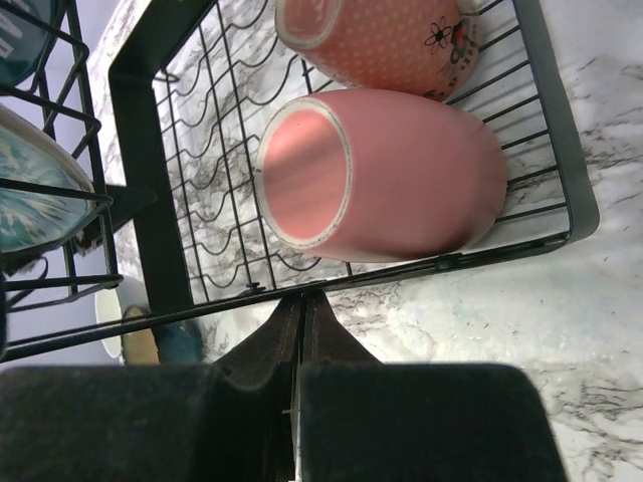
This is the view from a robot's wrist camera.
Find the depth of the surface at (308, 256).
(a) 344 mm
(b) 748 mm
a
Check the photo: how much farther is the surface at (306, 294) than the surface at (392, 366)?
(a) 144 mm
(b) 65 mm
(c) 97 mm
c
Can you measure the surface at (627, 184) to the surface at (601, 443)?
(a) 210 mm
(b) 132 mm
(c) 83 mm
b
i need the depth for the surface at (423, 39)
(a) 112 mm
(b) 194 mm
b
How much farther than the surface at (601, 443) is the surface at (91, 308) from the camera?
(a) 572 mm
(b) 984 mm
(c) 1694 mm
a
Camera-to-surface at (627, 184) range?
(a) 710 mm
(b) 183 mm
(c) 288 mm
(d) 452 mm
b
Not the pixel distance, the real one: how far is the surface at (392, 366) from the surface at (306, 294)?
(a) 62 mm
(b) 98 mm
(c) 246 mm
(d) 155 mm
b
